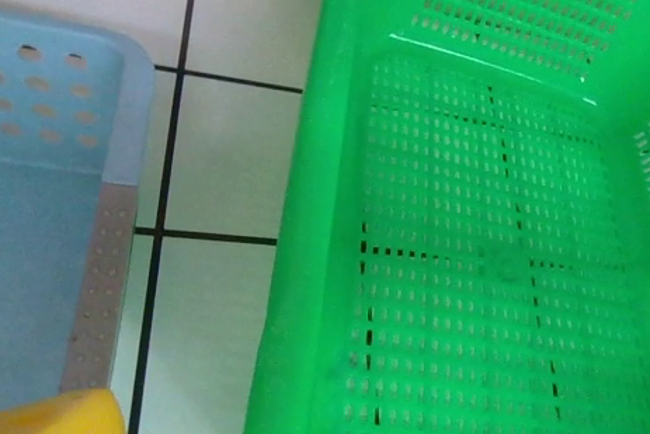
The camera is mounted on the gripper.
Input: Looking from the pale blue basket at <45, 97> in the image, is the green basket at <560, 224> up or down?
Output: down
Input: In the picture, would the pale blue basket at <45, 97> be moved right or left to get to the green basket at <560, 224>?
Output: right
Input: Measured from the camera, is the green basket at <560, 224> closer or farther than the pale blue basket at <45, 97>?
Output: farther
